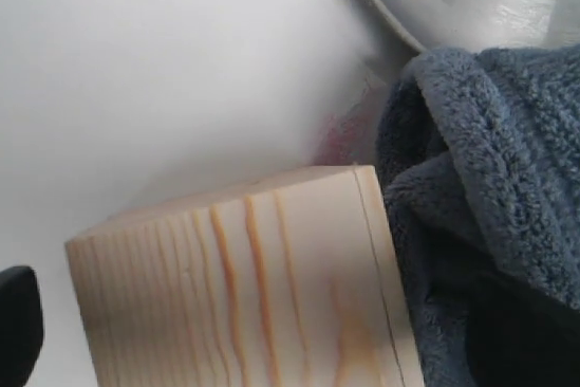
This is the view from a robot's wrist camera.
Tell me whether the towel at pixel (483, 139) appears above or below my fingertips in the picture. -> The towel at pixel (483, 139) appears above the fingertips in the picture.
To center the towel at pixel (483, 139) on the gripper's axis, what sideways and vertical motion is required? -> Shift 6 centimeters right and 4 centimeters up.
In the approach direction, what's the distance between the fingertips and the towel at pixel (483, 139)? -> Roughly 3 centimeters.
